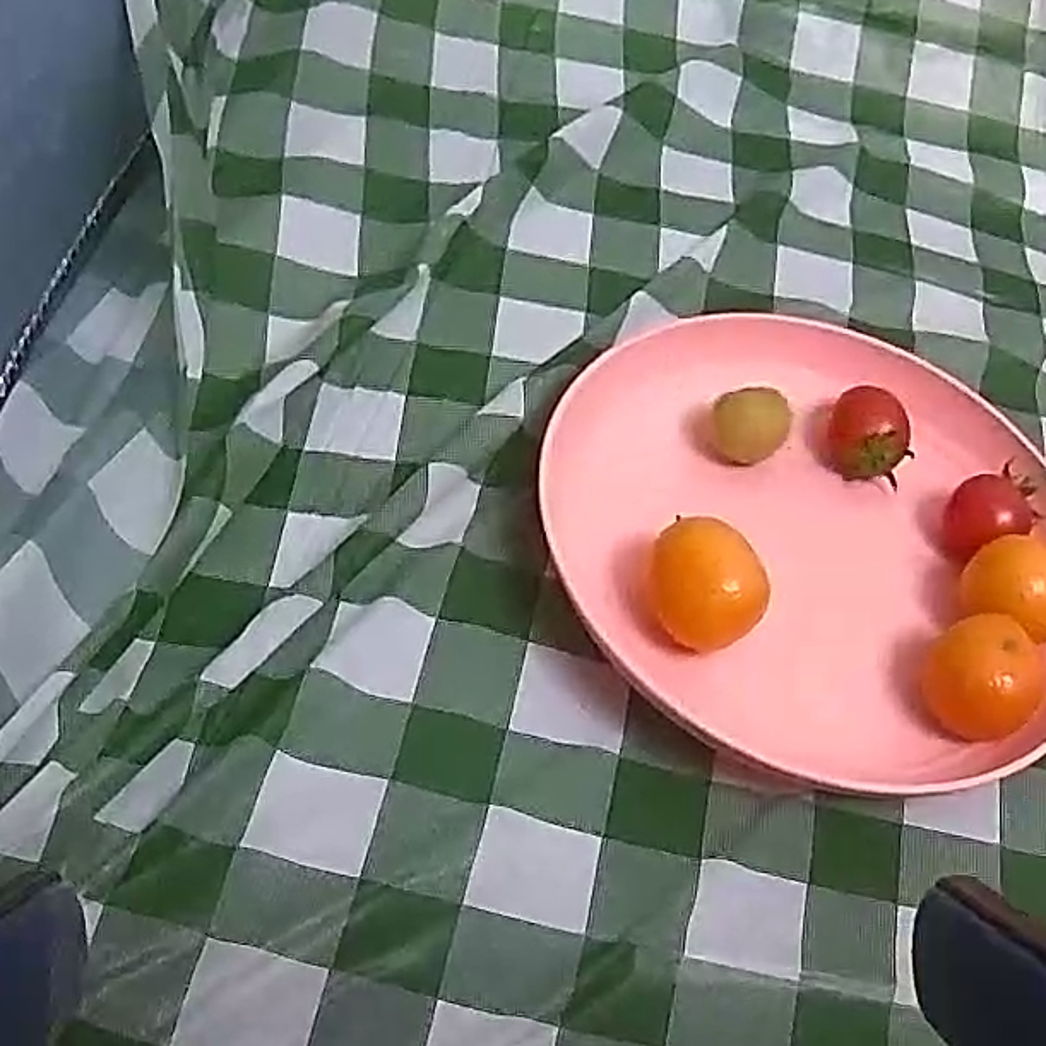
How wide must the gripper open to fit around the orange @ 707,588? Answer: around 3.6 centimetres
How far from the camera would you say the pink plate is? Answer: around 38.1 centimetres
